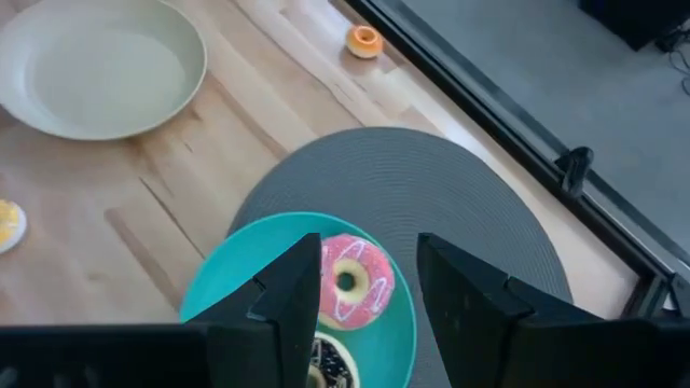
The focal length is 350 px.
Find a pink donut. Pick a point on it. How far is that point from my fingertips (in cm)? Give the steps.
Where the fingertips would meet: at (378, 254), depth ≈ 10.9 cm
Pink donut: at (358, 279), depth ≈ 30.8 cm
Ahead = object depth − fingertip depth = 30.8 − 10.9 = 19.9 cm
Right of the fingertips ≈ 0.2 cm
Down from the fingertips ≈ 5.6 cm
Distance = √(ahead² + right² + down²) = √(19.9² + 0.2² + 5.6²) = 20.7 cm
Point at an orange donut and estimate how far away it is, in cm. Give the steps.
Position in the image: (364, 39)
Opposite edges: (346, 42), (383, 42)
Span in the image = 383 − 346 = 37 px
True span ≈ 4.9 cm
Distance = focal length × true span ÷ span in the image = 350 × 4.9 ÷ 37 = 46.4 cm
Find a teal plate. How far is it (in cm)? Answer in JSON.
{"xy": [382, 344], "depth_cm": 31.0}
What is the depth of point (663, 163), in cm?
198.3
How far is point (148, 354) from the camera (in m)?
0.035
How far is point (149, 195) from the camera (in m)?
0.339
